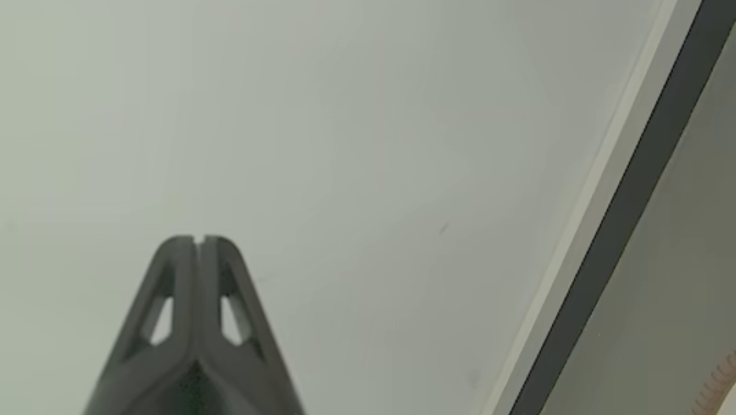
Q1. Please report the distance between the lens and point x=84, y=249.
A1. 52.8 centimeters

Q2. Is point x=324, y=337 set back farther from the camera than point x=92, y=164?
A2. Yes

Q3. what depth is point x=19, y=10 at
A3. 42.4 centimeters

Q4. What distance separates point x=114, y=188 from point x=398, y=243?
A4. 25.9 centimeters

